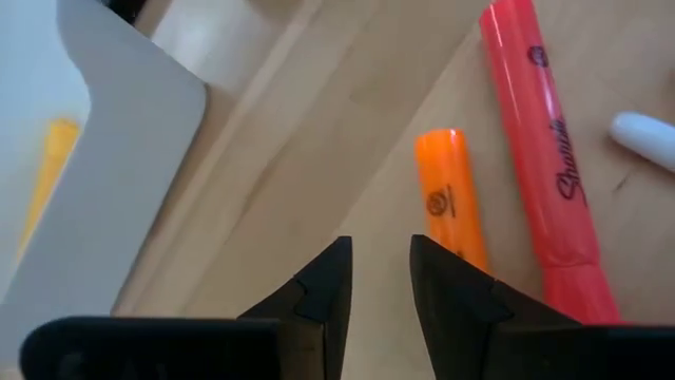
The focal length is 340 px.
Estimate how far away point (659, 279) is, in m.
0.100
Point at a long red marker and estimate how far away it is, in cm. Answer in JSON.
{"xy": [543, 158], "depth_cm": 10.6}
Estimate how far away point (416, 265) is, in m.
0.088
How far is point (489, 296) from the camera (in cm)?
6.7
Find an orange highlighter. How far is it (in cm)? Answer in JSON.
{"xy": [451, 201], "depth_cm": 11.7}
